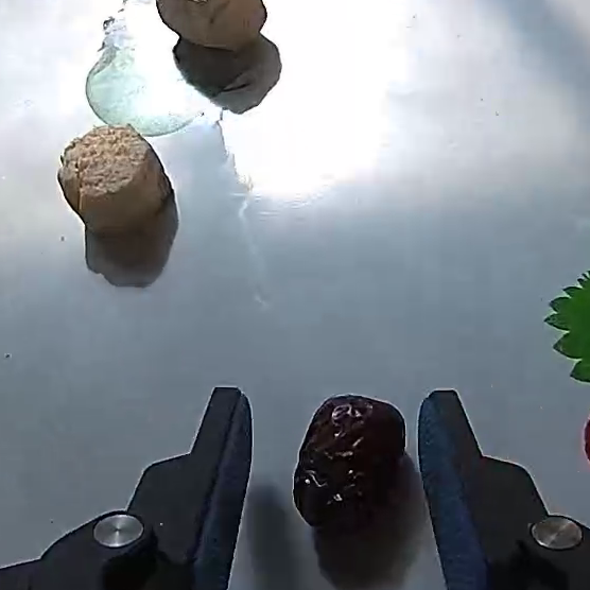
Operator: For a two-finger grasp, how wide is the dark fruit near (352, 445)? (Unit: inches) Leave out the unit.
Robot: 0.7
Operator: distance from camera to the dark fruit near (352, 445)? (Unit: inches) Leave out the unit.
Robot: 4.5
